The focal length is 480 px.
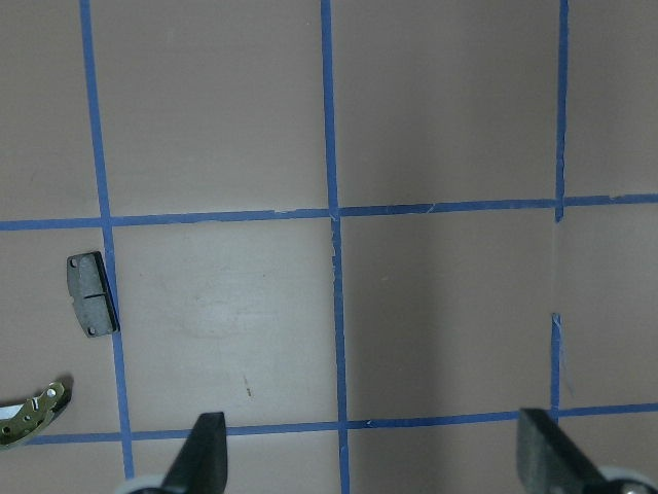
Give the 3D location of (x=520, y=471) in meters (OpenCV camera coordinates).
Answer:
(0.057, 0.067, 0.143)

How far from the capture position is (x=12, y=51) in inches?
18.71

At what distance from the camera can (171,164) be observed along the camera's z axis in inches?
19.48

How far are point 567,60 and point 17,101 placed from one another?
56.6 cm

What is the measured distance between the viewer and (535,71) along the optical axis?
497 millimetres

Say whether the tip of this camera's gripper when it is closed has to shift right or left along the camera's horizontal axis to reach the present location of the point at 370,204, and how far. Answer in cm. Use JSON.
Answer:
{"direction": "right", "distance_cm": 2.9}

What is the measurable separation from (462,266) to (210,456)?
43.1 cm

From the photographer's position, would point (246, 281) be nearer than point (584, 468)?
No

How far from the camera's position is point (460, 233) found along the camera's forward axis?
0.515 m

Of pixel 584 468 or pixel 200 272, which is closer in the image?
pixel 584 468

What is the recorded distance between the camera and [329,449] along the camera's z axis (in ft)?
1.769

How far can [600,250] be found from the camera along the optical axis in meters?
0.523

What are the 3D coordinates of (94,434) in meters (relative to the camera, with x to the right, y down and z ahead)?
(-0.263, 0.206, 0.527)

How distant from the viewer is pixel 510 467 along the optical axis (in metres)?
0.550

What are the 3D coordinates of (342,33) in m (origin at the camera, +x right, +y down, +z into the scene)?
(0.011, -0.219, 0.485)

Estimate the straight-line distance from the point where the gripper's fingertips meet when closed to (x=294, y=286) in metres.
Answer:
0.359

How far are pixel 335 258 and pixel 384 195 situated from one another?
0.085m

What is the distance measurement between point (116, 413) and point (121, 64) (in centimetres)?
37.1

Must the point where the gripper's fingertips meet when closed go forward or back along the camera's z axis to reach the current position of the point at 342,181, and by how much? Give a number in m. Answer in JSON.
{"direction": "forward", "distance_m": 0.343}

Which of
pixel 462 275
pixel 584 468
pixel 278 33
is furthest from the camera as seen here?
pixel 462 275

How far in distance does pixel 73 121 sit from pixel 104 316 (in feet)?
0.666

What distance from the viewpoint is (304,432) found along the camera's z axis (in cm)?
53.6

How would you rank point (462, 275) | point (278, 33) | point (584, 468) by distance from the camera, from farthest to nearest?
point (462, 275) > point (278, 33) > point (584, 468)

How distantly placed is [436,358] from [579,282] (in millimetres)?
179

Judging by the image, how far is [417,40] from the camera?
1.604 ft

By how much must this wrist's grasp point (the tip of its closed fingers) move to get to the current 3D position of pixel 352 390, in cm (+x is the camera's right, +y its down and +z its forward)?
(1.0, 10.0, 37.1)

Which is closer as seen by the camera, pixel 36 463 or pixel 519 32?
pixel 519 32
